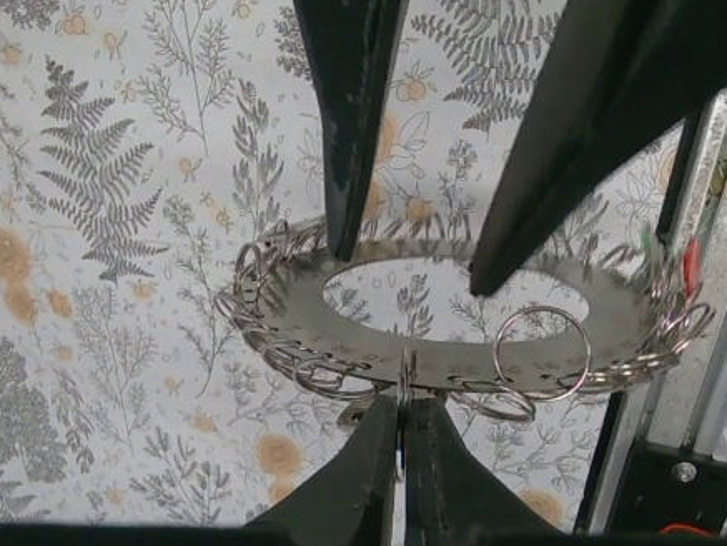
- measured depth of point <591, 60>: 9.0 cm.
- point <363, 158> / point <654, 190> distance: 30.1 cm.
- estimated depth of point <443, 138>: 38.7 cm.
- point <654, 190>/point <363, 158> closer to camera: Point <363, 158>.
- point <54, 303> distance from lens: 52.8 cm.
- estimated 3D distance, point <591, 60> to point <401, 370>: 8.5 cm.
